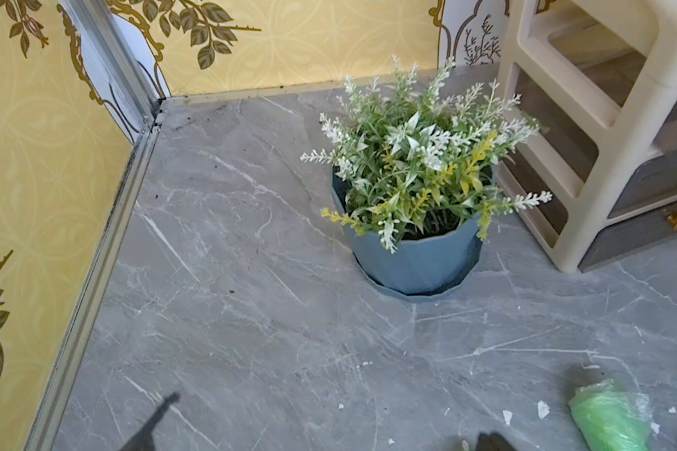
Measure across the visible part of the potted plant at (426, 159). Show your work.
Real size ≈ 13.6 cm
Opposite edges: (350, 229), (497, 95)
Size in the image = √((497 − 350)² + (229 − 95)²) = 199 px
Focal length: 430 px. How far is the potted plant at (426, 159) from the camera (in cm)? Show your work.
Depth = focal length × real size ÷ size in the image = 430 × 13.6 ÷ 199 = 29.4 cm
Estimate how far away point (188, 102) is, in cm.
67.4
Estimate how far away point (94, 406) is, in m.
0.424
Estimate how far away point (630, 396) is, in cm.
31.7
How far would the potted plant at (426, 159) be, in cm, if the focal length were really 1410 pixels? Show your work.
Depth = focal length × real size ÷ size in the image = 1410 × 13.6 ÷ 199 = 96.4 cm
